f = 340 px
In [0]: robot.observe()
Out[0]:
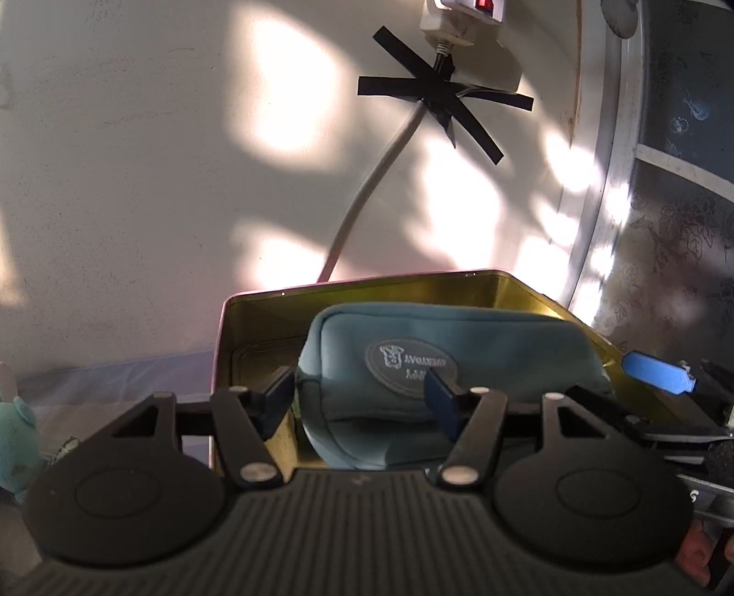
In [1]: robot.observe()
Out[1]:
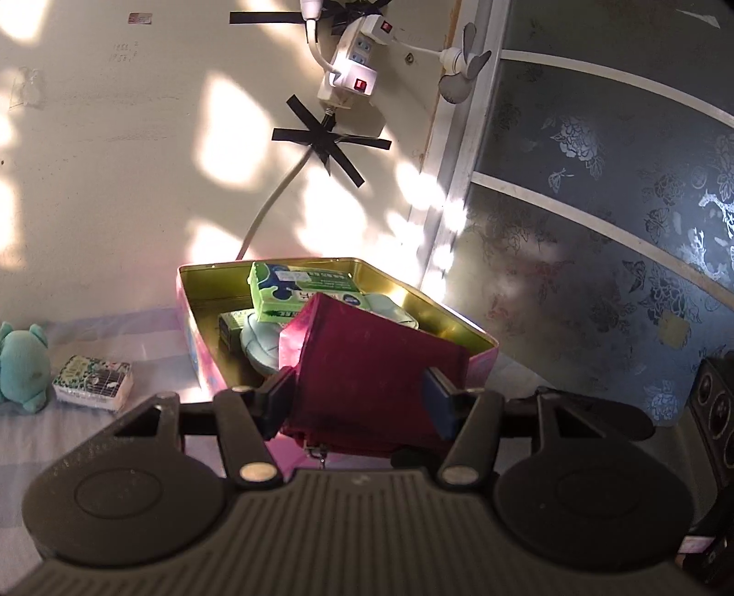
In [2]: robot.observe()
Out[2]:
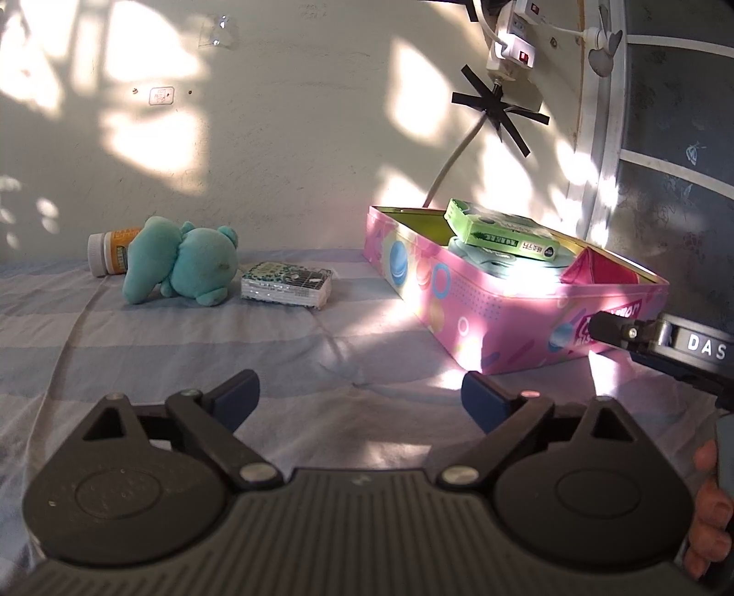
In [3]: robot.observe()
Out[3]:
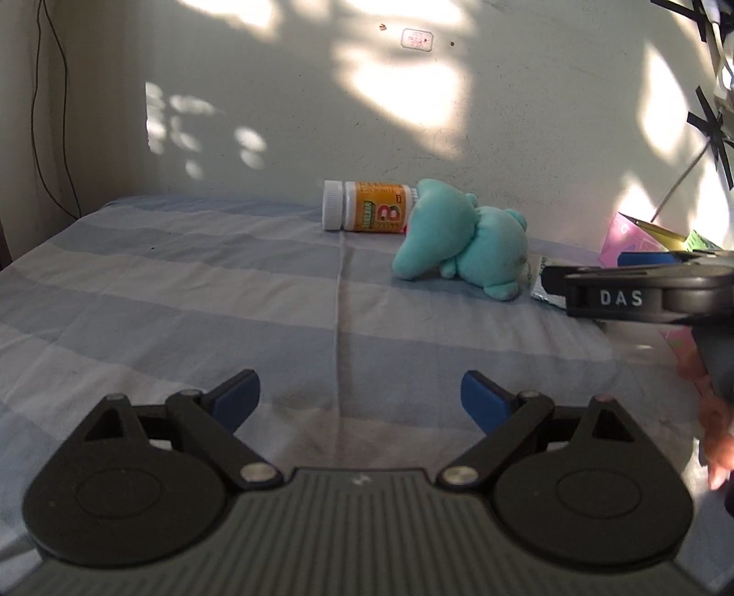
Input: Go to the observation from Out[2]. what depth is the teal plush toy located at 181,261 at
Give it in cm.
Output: 28.2 centimetres from the camera.
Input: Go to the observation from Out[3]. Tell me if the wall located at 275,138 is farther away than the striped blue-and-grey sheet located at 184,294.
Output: Yes
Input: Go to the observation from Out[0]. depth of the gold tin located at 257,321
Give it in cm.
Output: 32.3 centimetres.
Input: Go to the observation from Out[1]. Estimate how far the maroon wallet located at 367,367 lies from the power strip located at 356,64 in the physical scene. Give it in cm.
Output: I get 43.4 centimetres.
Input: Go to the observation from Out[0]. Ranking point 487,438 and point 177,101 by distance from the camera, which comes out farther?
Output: Point 177,101 is further.
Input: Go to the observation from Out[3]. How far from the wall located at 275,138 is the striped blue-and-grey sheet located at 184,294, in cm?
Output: About 24.4 centimetres.
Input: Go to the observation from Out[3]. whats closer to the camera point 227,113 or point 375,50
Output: Point 375,50, by the look of it.
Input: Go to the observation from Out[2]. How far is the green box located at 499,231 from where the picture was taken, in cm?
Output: About 35.2 centimetres.
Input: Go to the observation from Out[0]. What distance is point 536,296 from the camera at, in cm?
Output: Close to 33.4 centimetres.
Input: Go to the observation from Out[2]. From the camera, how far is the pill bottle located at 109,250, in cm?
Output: That's 31.8 centimetres.
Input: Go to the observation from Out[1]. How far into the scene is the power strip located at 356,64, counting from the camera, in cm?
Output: 39.7 centimetres, roughly.
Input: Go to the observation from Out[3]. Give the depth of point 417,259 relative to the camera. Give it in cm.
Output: That's 26.3 centimetres.
